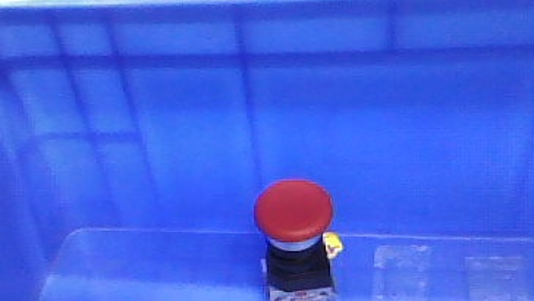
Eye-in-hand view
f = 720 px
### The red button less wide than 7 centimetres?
Yes.

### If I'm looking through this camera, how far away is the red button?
34.0 centimetres.

